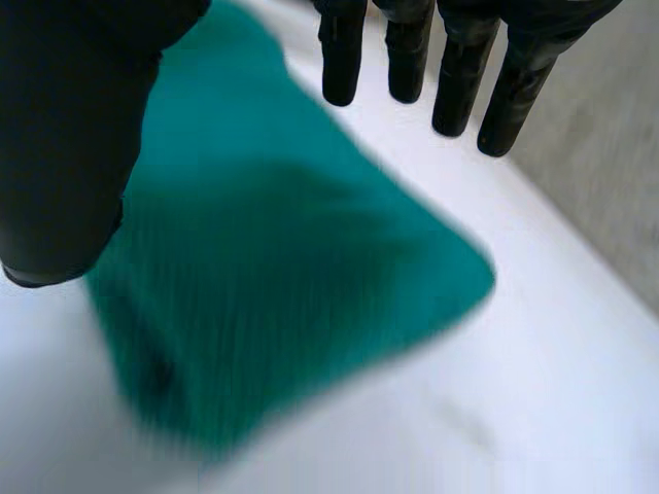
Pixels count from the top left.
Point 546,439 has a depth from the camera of 226 millimetres.
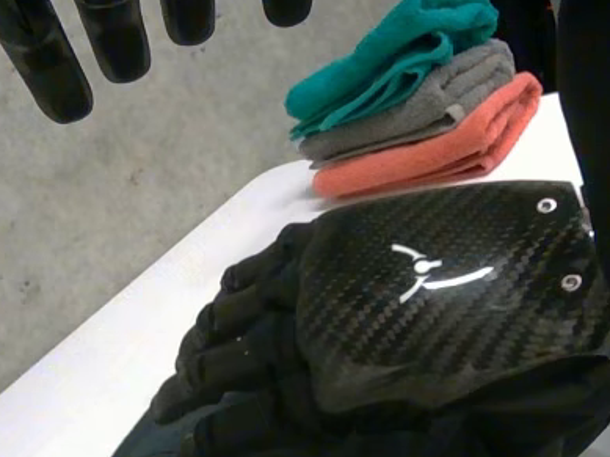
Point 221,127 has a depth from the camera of 959 millimetres.
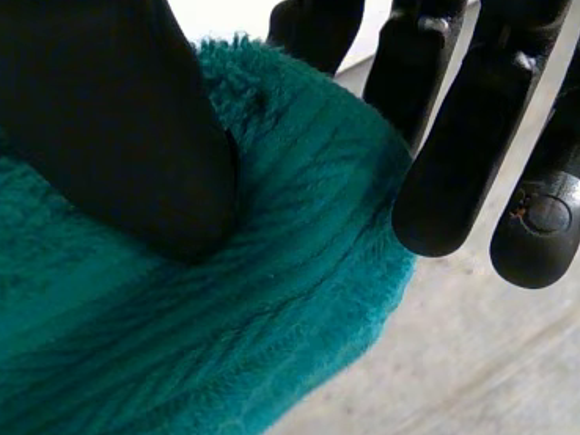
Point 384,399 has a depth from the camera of 756 millimetres.
